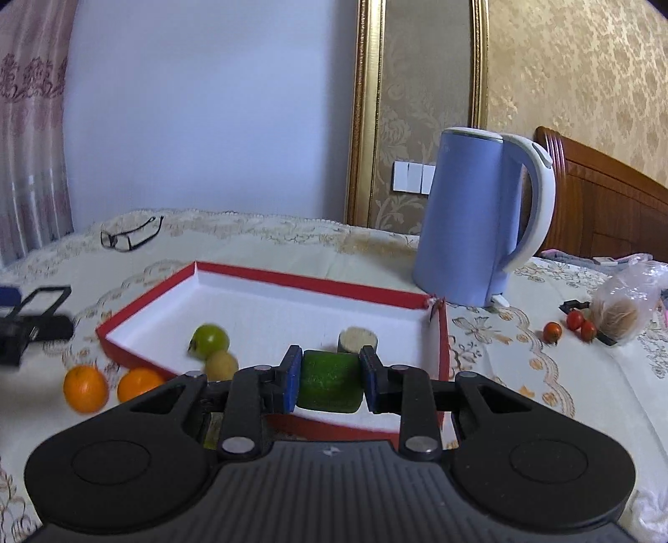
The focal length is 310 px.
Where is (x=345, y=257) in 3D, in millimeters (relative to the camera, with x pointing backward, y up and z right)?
(-516, 34, 24)

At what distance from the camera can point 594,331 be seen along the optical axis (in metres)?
0.30

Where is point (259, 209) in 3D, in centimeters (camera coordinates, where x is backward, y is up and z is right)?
(-101.8, 23.5, -24.2)

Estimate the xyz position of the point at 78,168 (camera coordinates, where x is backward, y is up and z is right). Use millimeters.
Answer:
(-945, 470, -1076)

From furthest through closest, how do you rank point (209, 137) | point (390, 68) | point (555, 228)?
1. point (209, 137)
2. point (555, 228)
3. point (390, 68)

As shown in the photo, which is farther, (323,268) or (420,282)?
(323,268)

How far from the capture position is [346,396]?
0.13 m

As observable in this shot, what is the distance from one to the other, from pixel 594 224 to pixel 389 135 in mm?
817

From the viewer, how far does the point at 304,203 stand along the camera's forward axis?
1.01 m

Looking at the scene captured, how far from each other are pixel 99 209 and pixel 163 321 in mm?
1103

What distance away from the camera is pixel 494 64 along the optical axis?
2.412 ft

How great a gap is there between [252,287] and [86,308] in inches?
9.47

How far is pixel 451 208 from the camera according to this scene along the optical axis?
1.209ft

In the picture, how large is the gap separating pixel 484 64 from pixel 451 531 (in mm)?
1056

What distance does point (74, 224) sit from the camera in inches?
41.26

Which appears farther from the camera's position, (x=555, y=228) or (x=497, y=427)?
(x=555, y=228)

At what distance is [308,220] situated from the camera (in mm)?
704

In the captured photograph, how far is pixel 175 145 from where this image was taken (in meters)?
0.93

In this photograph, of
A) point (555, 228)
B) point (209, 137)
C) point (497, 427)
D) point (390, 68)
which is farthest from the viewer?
point (209, 137)

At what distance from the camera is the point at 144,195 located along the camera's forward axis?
3.286 feet

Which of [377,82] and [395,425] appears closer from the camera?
[395,425]

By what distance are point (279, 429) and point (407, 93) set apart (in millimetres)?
897

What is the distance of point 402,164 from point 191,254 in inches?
25.16
